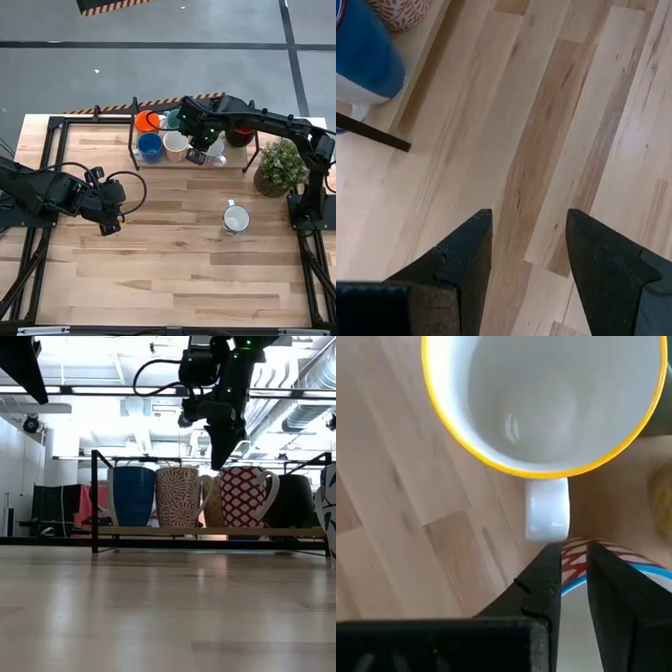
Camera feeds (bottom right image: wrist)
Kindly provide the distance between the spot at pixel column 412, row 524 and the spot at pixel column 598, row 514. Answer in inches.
6.0 inches

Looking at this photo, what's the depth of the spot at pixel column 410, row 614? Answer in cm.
27.3 centimeters

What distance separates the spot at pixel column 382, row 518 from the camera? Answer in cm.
26.7 centimeters

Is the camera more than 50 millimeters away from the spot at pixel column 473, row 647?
No

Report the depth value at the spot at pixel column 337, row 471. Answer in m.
0.266 meters

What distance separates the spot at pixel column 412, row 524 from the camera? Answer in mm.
266 millimeters

